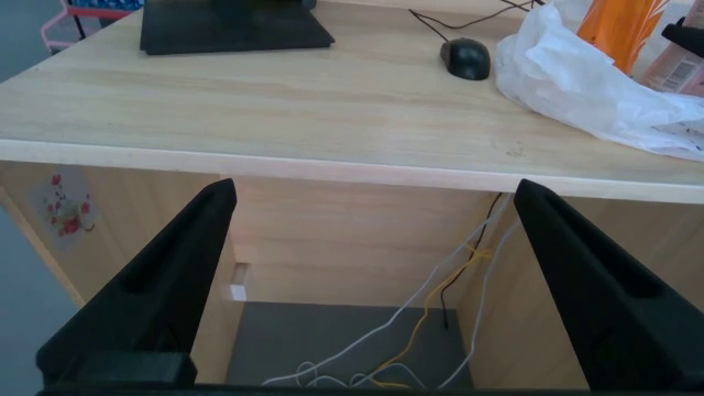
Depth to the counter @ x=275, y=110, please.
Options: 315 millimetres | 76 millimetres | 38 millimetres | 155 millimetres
315 millimetres
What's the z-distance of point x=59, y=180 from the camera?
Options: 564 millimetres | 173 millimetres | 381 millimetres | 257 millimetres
381 millimetres
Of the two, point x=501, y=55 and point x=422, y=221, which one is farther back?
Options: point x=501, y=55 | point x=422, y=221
point x=422, y=221
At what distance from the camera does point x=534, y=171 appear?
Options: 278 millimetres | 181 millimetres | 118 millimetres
278 millimetres
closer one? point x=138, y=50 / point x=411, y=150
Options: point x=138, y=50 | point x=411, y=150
point x=411, y=150
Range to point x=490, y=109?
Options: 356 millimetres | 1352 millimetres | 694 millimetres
356 millimetres
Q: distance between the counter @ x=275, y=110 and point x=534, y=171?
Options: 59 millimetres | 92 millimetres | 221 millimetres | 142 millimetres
221 millimetres
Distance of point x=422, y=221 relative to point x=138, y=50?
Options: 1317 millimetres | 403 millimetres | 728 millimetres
728 millimetres
